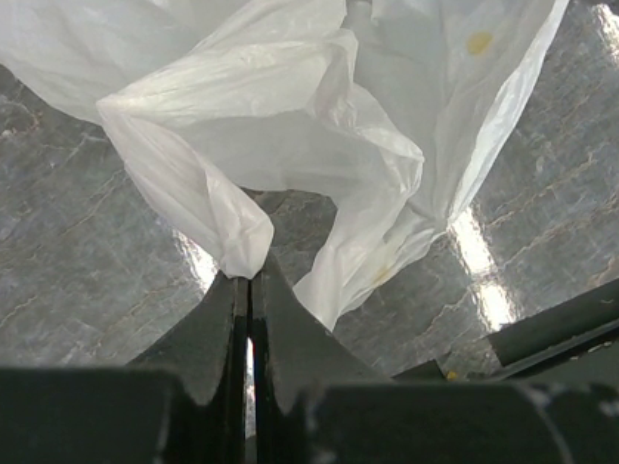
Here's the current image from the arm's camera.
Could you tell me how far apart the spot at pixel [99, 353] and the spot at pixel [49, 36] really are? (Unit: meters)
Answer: ~0.193 m.
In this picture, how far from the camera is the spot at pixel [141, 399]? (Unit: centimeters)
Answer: ~3.3 cm.
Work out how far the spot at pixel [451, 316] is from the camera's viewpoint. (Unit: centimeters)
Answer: ~36.4 cm.
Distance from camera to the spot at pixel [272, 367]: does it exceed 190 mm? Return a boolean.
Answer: False
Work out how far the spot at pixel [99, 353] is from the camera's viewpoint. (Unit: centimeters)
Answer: ~34.2 cm.
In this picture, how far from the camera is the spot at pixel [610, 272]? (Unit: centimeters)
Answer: ~37.3 cm.
